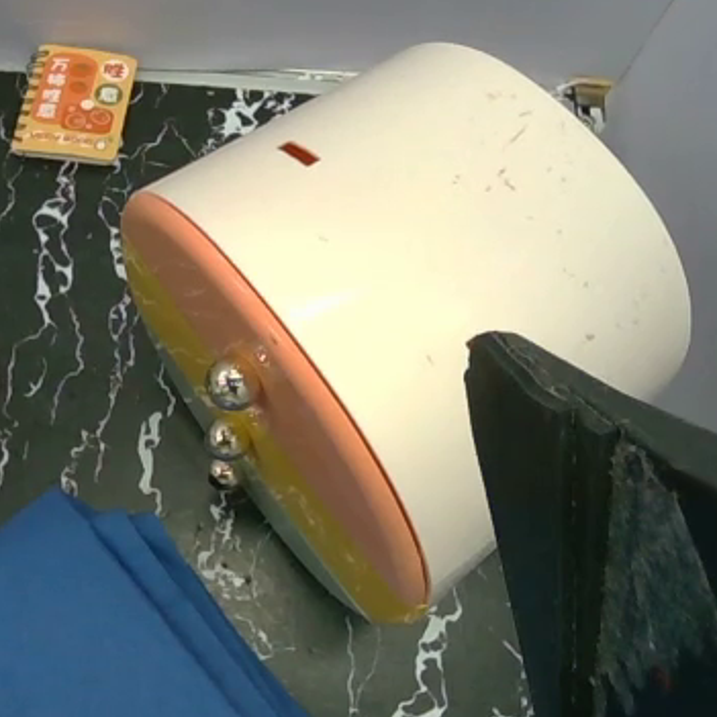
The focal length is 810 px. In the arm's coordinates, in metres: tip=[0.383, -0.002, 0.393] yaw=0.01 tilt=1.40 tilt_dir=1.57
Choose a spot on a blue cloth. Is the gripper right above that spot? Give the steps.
Blue cloth: pixel (76, 626)
Going straight down, the gripper lands at: (231, 600)
Error right in the image ≈ -0.076 m
Error up in the image ≈ -0.020 m
Image right, in the arm's axes = (cos(yaw), sin(yaw)) = (cos(0.01), sin(0.01)) = (1.000, 0.010)
Image up, in the arm's axes = (-sin(yaw), cos(yaw)) = (-0.010, 1.000)
Move = error right · image right + error up · image up = -0.076 · (1.000, 0.010) + (-0.020) · (-0.010, 1.000) = (-0.076, -0.021) m
New position = tip + move = (0.383, -0.002) + (-0.076, -0.021) = (0.307, -0.023) m
Distance to move = √((-0.076)² + (-0.021)²) = 0.079 m
Lined up (within 0.02 m)? 0.079 ≥ 0.02, so no
